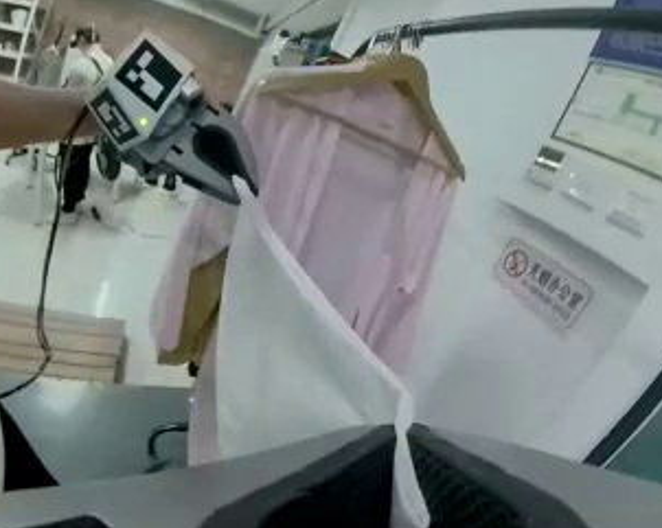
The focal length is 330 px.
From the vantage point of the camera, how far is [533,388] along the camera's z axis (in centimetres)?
59.9

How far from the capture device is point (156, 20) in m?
4.75

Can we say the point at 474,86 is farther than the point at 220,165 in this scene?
Yes

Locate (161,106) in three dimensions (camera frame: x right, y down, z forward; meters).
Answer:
(-0.165, -0.146, 0.292)

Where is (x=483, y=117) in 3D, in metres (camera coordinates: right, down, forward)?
(0.410, -0.415, 0.808)

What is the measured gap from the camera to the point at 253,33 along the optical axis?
201.54 inches

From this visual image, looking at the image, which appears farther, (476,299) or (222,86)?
(222,86)

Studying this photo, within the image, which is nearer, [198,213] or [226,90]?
[198,213]

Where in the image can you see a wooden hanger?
(411,79)

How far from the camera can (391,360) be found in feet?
2.63

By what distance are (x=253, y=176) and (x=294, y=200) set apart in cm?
18.7

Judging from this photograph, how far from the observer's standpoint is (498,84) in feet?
2.52

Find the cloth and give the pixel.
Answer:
[275,353]

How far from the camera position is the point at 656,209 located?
15.80 inches

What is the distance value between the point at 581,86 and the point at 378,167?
50.9 centimetres

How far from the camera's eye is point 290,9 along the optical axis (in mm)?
3674

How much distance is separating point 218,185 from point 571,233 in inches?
24.76

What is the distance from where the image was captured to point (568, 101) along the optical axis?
1.882 feet

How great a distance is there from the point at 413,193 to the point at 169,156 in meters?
0.46
